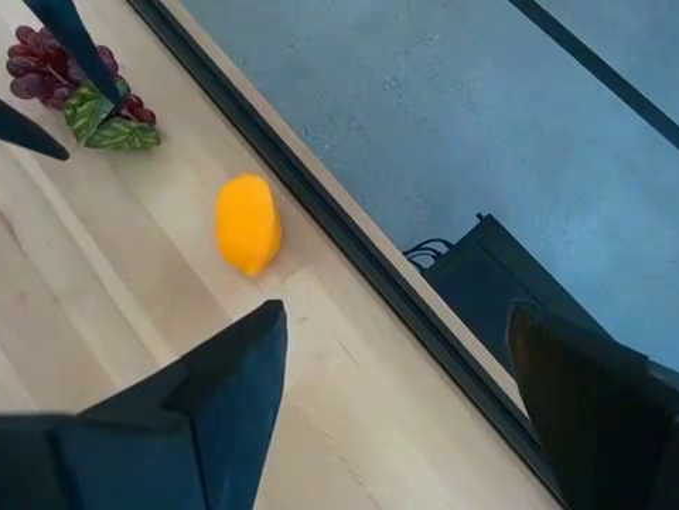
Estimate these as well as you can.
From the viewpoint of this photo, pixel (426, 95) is 1357 millimeters away.
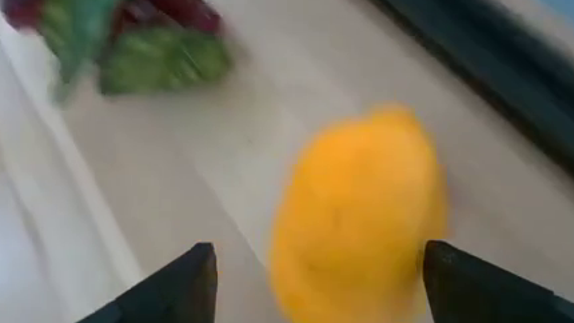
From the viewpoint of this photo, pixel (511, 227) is 135 millimeters away.
